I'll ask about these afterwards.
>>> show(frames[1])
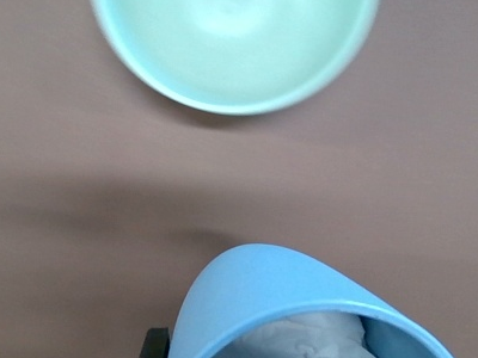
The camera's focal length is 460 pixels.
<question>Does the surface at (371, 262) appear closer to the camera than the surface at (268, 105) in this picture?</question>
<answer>no</answer>
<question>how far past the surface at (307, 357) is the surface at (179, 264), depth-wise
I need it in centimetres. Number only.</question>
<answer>12.5</answer>
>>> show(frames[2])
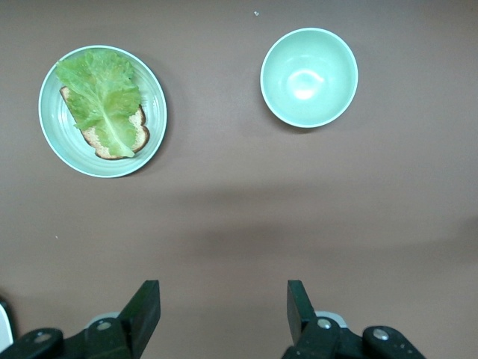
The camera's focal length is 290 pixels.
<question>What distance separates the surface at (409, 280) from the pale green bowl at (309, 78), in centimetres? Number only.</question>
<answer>37.8</answer>
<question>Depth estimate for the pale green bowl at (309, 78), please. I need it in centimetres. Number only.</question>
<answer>43.9</answer>
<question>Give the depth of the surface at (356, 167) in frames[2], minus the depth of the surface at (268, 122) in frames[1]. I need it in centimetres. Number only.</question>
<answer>18.7</answer>
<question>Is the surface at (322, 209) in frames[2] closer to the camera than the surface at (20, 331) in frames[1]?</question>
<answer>no</answer>
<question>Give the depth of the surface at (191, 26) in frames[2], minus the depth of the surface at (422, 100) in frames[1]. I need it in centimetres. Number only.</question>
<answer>15.2</answer>
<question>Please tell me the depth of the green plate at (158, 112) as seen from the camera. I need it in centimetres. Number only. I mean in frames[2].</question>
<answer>45.7</answer>
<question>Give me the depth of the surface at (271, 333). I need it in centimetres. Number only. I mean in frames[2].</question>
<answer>51.1</answer>
